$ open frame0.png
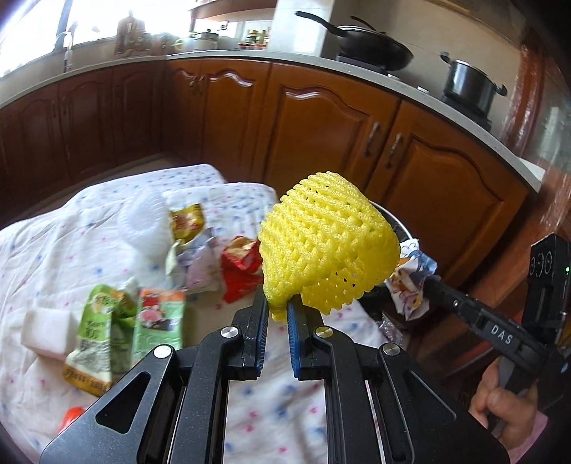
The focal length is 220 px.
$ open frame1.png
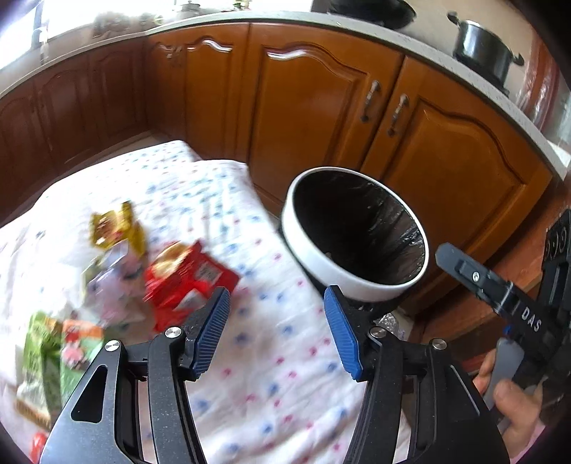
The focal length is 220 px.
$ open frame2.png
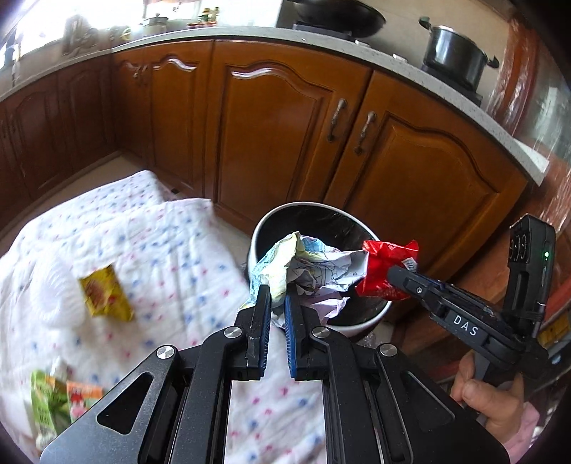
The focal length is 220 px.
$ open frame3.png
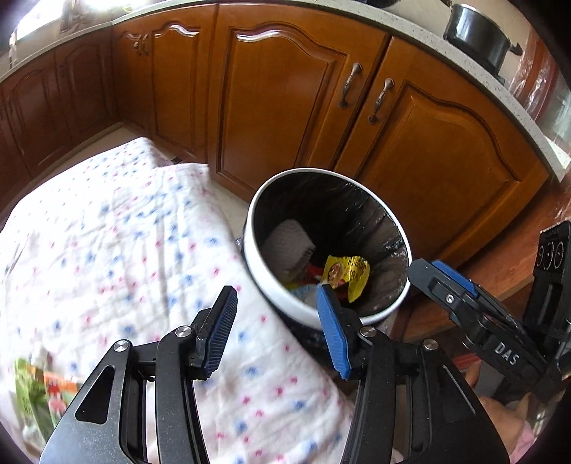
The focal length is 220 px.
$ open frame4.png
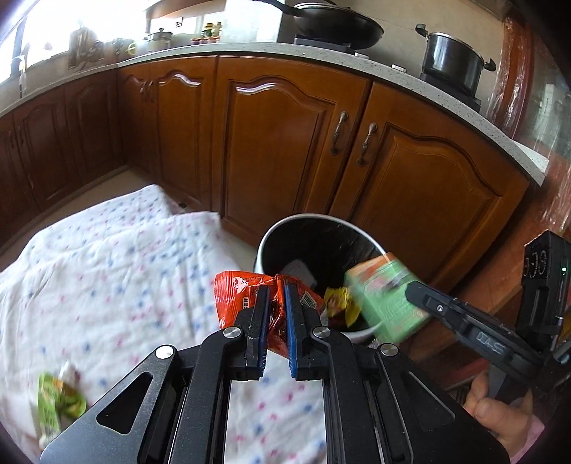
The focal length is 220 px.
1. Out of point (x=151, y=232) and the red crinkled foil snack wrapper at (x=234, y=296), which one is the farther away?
point (x=151, y=232)
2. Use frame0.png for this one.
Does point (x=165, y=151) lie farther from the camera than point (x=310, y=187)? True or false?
true
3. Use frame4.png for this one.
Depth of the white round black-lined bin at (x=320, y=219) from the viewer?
33.8cm
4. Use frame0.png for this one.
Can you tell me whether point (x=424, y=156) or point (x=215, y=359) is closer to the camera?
point (x=215, y=359)
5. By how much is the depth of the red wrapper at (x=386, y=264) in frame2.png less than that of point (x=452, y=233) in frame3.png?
23.6cm
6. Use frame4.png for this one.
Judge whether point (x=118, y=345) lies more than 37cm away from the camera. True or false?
false
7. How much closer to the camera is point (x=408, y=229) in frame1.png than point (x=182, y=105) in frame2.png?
36.0cm
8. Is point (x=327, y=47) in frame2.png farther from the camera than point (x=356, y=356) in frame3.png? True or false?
true
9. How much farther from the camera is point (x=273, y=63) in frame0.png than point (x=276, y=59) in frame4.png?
17.1cm
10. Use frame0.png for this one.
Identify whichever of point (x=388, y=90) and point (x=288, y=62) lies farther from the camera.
point (x=288, y=62)
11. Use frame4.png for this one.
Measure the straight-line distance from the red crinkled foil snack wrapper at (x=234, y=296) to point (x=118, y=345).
17.8cm
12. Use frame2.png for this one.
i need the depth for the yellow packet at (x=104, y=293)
15.9cm
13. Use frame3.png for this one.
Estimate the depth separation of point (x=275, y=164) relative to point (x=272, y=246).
31.0cm
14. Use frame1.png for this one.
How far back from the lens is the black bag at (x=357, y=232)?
35.4cm
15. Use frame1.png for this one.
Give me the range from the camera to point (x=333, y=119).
48.7cm
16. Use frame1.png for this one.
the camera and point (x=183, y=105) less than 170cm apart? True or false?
true
